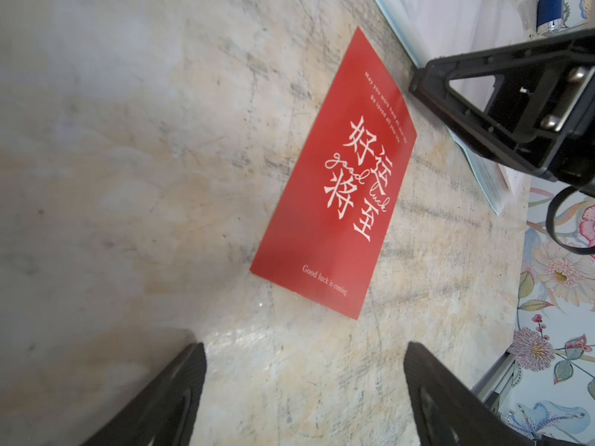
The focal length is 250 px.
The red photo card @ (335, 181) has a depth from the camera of 6 in.
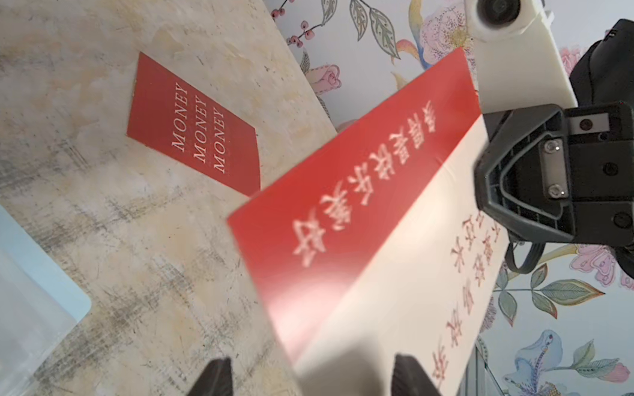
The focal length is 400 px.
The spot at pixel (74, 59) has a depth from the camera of 11 in.
